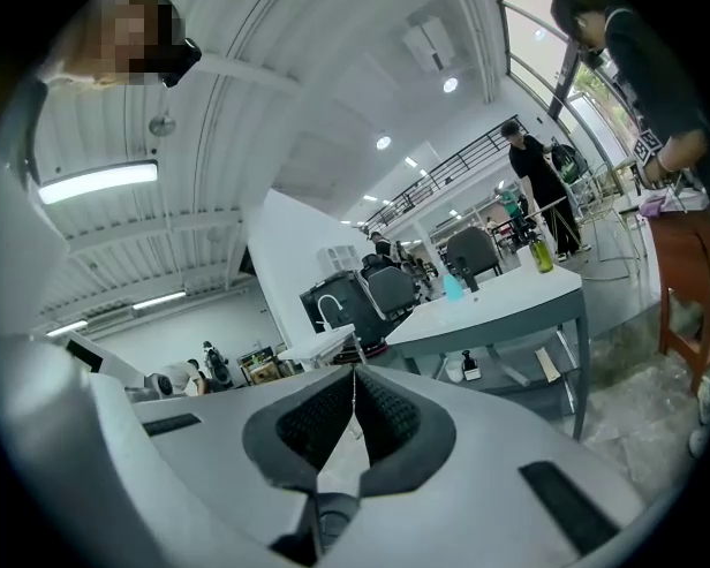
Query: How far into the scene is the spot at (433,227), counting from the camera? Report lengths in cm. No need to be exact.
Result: 615 centimetres
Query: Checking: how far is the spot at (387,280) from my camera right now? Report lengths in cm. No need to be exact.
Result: 163 centimetres
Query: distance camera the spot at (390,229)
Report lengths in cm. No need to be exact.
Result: 679 centimetres
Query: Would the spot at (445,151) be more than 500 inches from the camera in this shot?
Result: no
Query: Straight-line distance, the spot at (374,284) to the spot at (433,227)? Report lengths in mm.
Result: 5705 millimetres
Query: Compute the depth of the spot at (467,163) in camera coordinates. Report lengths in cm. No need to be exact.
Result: 464 centimetres
